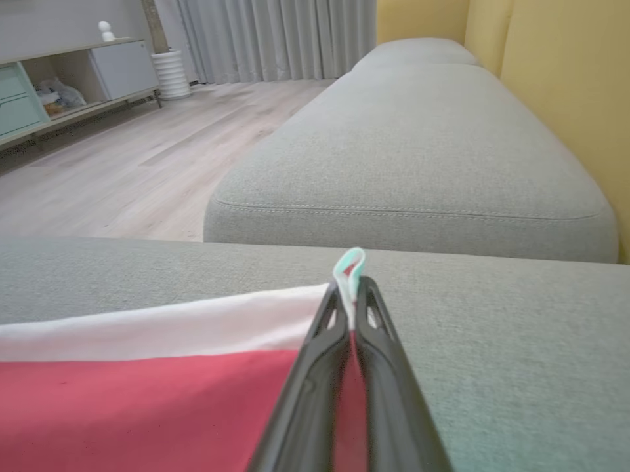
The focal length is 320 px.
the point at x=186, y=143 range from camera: 187 centimetres.
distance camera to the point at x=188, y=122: 228 centimetres.
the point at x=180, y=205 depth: 125 centimetres.
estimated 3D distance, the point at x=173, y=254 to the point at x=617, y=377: 31 centimetres.
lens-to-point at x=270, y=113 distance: 227 centimetres.
